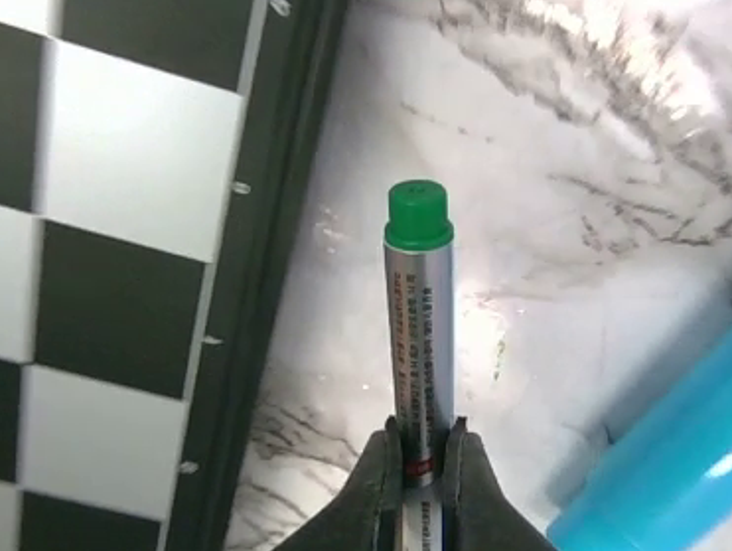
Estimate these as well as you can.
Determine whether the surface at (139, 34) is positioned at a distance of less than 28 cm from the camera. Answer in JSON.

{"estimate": true}

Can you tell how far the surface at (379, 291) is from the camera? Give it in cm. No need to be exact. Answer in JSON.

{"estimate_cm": 19}

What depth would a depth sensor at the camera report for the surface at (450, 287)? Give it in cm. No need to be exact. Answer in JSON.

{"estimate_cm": 12}

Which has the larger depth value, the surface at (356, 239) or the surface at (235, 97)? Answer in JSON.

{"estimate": "surface at (356, 239)"}

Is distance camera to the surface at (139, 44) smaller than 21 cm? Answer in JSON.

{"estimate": true}

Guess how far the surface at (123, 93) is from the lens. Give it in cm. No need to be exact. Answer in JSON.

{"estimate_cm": 16}

